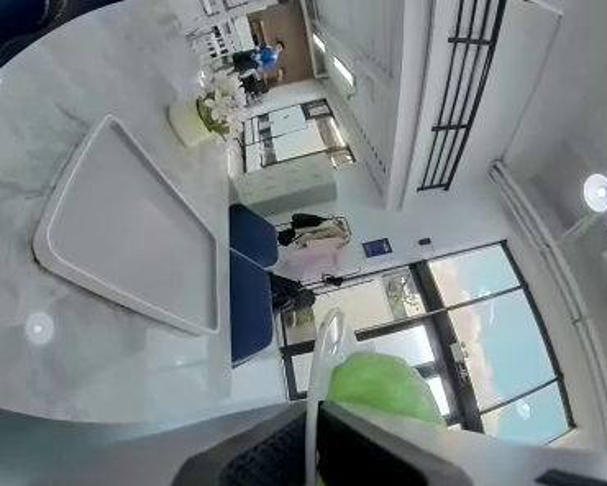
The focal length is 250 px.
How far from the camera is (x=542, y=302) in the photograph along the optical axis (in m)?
3.247

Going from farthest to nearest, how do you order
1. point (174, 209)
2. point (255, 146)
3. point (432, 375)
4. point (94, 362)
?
point (255, 146) → point (432, 375) → point (174, 209) → point (94, 362)

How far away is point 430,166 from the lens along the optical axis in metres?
4.015

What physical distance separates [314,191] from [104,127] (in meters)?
4.300

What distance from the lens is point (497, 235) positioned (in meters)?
3.956

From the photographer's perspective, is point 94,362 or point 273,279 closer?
point 94,362

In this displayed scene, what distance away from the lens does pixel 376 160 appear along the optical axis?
4.885m

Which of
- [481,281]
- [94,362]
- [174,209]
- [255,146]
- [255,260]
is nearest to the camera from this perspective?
[94,362]

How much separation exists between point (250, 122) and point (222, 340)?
663.9 cm

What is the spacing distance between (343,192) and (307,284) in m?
2.058

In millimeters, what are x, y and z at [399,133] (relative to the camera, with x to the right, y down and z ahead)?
(1278, -1513, 3195)

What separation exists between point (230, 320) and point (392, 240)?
3.933 metres

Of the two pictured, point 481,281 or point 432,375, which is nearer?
point 432,375

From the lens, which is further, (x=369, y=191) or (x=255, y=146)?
(x=255, y=146)

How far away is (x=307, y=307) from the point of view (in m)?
4.009

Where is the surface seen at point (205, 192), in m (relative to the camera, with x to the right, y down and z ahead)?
(-0.289, -0.154, 0.725)

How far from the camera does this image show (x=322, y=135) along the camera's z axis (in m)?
5.836

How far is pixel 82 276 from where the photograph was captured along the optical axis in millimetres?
239

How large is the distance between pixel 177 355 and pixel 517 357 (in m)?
4.845

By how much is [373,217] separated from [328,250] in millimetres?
1192

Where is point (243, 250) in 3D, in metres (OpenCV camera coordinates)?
(-0.267, 0.030, 1.099)

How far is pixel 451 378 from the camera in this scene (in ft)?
10.083

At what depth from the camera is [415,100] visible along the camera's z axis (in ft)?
9.105
